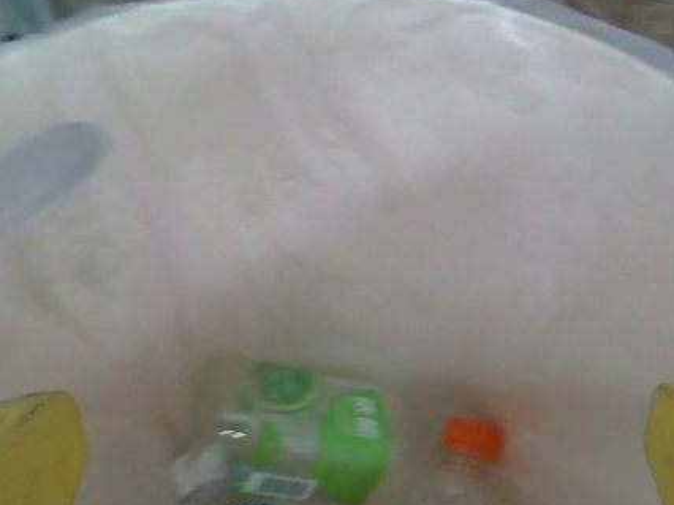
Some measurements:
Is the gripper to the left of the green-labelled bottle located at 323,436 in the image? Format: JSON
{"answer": false}

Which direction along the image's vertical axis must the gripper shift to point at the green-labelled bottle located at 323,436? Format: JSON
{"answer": "down"}

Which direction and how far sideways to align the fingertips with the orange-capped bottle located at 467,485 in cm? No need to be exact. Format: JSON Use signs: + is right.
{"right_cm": 6}

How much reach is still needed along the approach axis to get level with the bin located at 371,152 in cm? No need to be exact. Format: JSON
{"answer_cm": 14}

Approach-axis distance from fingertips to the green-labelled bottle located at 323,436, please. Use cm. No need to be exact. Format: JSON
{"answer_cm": 16}

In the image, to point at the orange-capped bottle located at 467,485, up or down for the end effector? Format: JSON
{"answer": "down"}

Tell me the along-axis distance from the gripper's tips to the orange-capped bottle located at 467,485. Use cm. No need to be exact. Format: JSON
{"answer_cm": 15}

